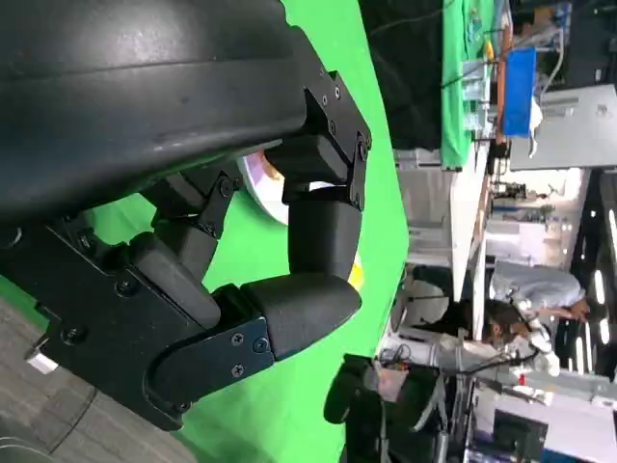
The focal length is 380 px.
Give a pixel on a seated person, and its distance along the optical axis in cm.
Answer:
(534, 285), 317.7 cm

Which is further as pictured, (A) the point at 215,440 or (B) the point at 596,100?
(B) the point at 596,100

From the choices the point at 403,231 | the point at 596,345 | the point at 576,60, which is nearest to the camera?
the point at 403,231

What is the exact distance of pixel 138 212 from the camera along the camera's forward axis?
0.265 metres

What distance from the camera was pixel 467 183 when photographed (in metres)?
1.471

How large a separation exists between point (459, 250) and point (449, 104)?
794mm

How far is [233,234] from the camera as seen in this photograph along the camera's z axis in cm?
35.7

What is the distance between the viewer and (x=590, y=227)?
4.172 meters

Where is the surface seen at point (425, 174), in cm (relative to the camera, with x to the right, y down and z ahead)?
(36.4, -19.2, 123.6)

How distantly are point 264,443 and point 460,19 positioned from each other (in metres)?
0.993

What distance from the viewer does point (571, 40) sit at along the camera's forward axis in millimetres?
2104

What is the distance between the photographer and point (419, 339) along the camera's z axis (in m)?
3.762

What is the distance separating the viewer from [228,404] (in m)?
0.364

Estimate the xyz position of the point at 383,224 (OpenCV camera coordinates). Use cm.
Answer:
(13.8, -1.7, 76.0)

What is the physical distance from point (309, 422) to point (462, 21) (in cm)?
96.4

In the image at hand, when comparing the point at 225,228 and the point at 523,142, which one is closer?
the point at 225,228

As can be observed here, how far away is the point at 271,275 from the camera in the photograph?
416mm

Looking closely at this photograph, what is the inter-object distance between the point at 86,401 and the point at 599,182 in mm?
4938
